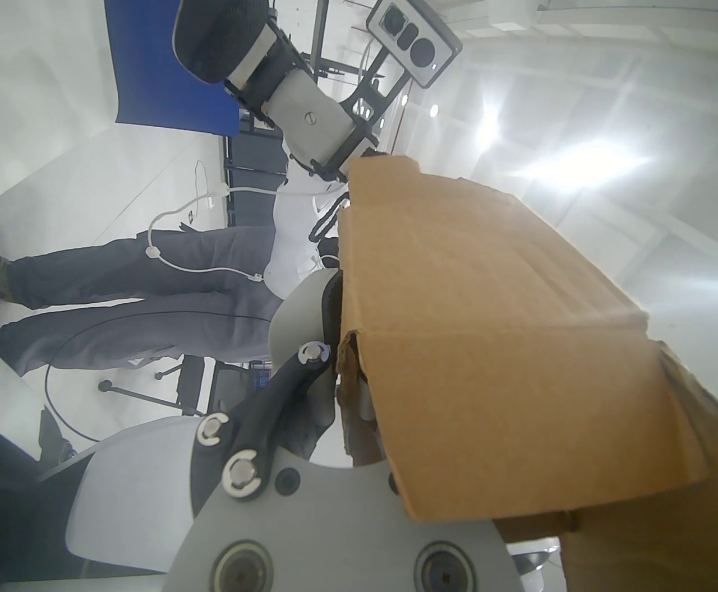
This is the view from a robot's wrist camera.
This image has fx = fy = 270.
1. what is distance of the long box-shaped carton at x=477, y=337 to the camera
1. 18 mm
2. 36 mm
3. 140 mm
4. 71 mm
4
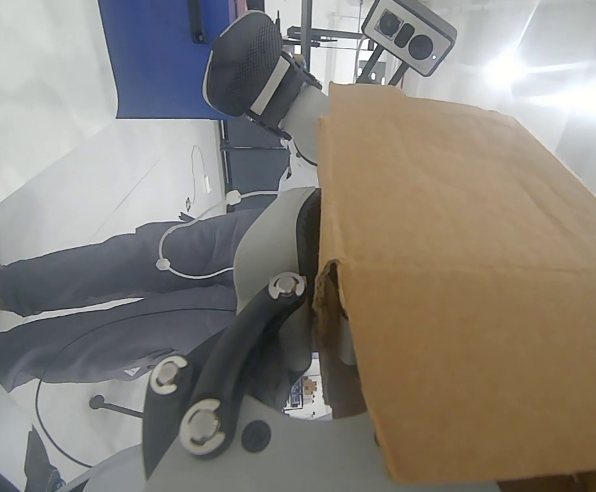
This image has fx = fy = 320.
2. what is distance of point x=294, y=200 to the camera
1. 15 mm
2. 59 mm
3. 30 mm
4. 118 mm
4
